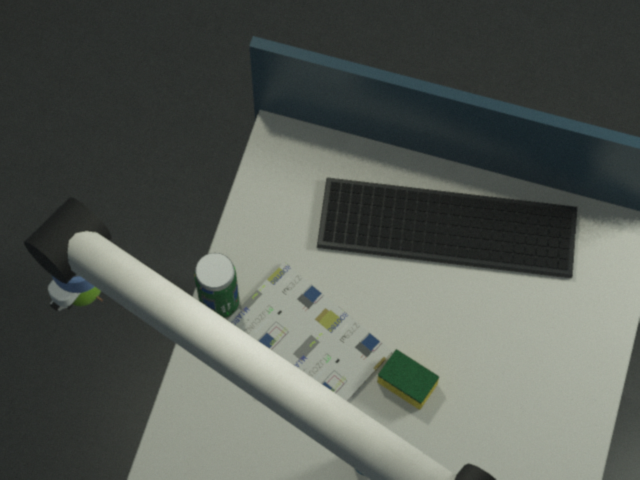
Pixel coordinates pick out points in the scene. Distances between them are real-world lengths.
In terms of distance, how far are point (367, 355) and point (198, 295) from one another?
29.4cm

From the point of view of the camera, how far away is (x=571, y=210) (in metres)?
2.628

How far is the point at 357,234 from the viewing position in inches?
102.84

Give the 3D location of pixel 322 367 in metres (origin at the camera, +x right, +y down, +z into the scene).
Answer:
(0.004, 0.209, 2.521)

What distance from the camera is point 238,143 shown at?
3.719 meters

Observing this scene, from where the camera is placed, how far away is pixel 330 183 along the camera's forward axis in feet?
8.696

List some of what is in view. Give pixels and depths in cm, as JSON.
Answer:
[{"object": "keyboard", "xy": [448, 227], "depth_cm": 261.8}, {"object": "book", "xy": [311, 332], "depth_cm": 254.6}]

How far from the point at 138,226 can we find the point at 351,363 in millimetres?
1229

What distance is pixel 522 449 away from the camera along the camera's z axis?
97.49 inches

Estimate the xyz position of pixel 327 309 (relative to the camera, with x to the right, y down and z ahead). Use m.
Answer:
(0.012, 0.116, 2.562)

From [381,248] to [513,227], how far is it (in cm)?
22.8

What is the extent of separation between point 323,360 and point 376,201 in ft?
0.981

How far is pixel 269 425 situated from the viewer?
249.1cm

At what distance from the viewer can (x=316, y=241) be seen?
262.2cm

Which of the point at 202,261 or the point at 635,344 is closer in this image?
the point at 202,261

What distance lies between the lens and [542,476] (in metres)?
2.459

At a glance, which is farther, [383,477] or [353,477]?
[353,477]

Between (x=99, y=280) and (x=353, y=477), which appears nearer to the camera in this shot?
(x=99, y=280)
